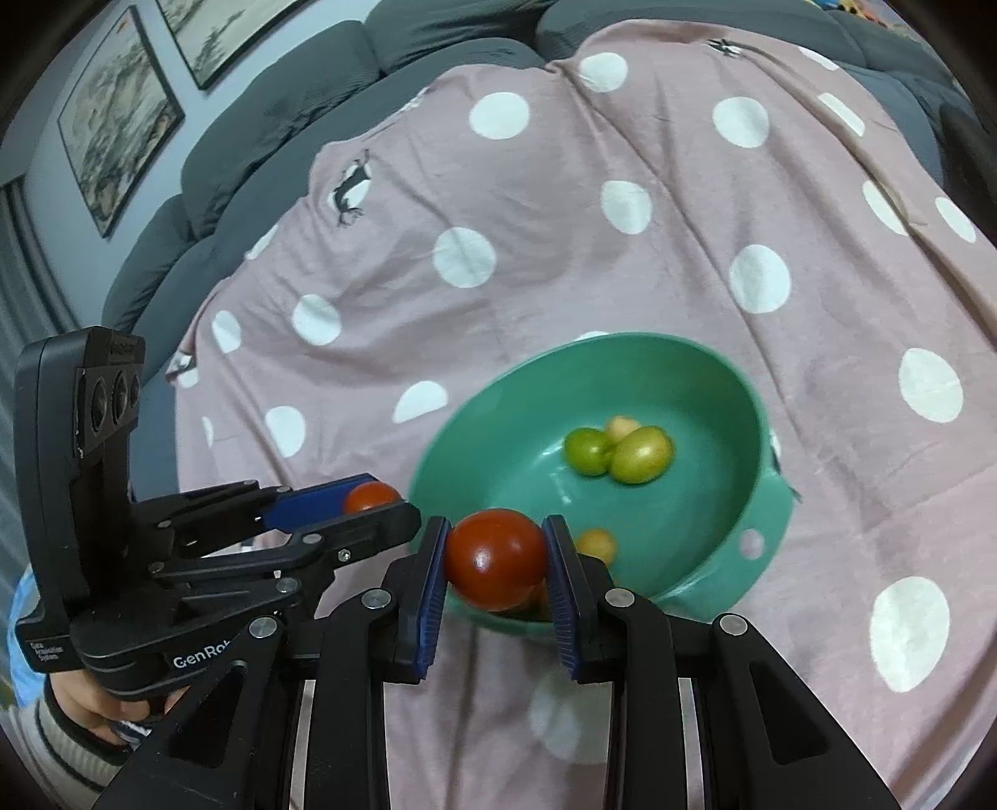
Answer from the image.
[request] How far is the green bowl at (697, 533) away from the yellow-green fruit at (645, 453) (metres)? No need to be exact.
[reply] 0.06
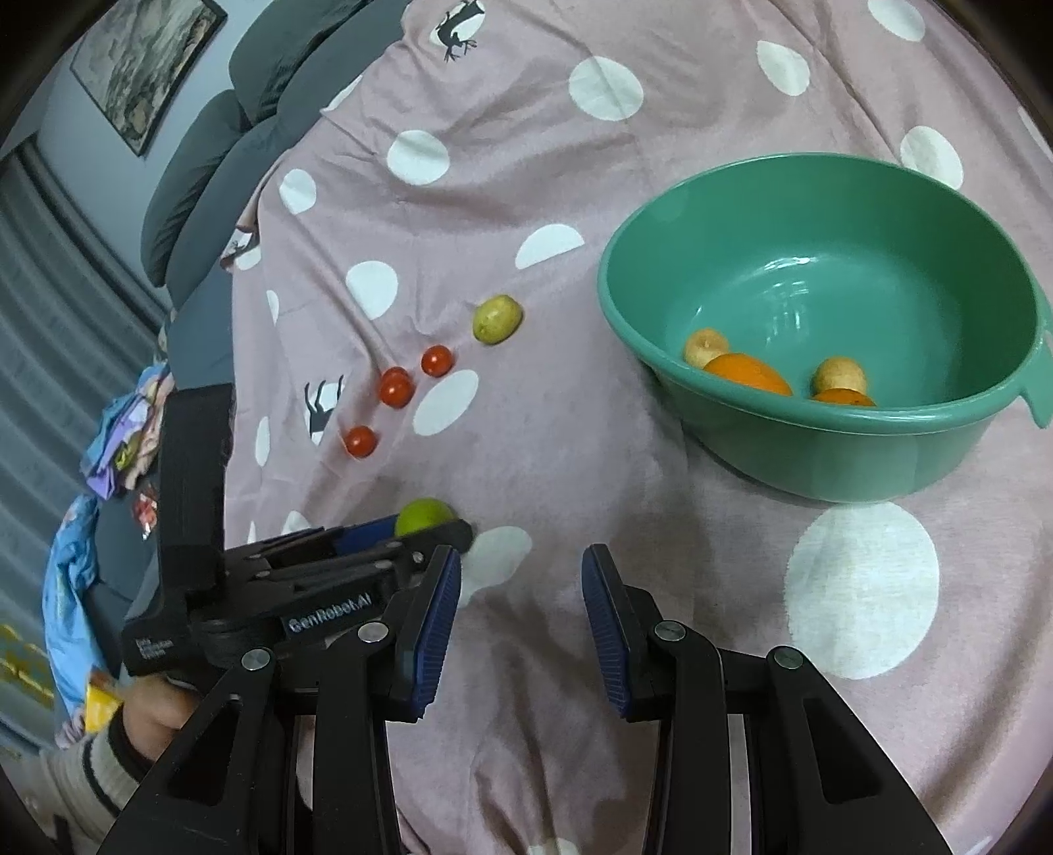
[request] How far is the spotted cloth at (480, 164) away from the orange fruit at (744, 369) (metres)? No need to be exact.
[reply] 0.34
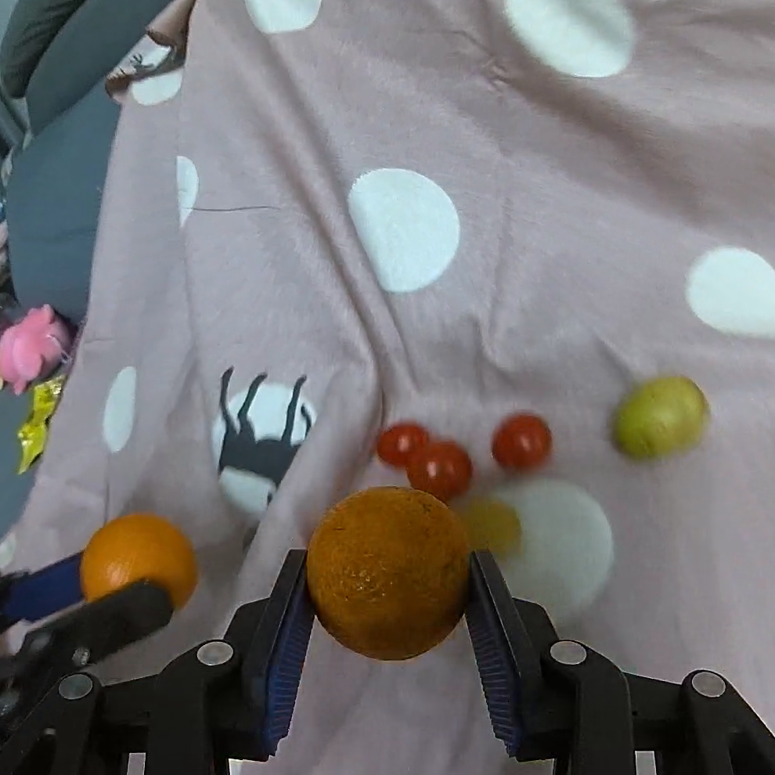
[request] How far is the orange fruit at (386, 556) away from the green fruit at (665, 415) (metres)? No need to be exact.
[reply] 0.15
